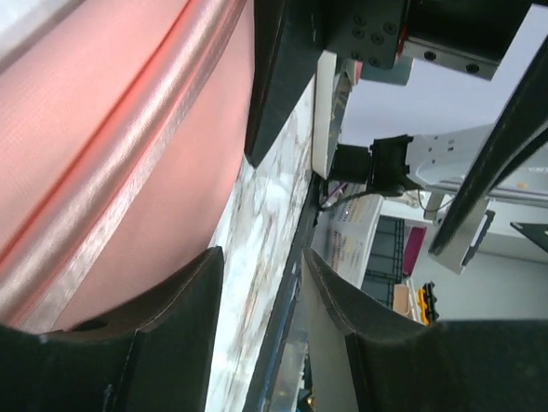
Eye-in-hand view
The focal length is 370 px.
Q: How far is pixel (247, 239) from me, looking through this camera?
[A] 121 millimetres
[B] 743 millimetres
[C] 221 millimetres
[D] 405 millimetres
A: C
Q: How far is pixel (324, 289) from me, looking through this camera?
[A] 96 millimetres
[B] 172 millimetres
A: A
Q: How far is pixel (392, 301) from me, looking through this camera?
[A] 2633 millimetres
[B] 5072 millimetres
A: A
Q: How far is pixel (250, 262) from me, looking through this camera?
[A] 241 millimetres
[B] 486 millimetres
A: A
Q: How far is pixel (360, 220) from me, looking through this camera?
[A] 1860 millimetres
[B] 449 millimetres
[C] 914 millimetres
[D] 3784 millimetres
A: C
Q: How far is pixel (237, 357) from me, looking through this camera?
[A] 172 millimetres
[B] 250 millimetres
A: B
